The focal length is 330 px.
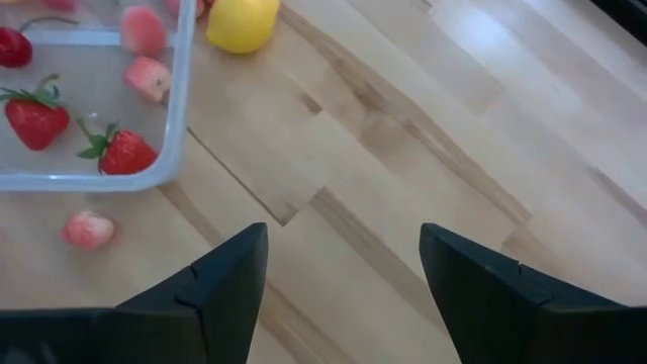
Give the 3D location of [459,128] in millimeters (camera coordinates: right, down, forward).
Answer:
(112, -44, 270)

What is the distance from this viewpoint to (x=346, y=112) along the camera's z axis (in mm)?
263

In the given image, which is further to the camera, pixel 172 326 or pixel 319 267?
pixel 319 267

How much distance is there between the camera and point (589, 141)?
281 mm

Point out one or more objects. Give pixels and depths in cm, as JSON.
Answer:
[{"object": "yellow fruit", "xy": [240, 23], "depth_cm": 23.5}]

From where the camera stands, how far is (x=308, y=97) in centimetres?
26.2

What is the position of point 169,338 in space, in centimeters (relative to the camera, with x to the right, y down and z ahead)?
(-2.2, 2.2, 4.7)

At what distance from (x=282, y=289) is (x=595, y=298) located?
0.191 metres

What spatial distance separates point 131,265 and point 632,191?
395 mm

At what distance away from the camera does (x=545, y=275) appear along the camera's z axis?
0.071 m

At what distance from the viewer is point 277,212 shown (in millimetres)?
239

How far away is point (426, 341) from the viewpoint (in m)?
0.230

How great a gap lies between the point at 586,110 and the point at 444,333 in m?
0.231

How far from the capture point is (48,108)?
215 millimetres

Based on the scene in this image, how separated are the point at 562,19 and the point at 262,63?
28.4cm

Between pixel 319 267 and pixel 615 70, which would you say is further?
pixel 615 70

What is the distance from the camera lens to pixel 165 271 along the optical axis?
0.729 ft
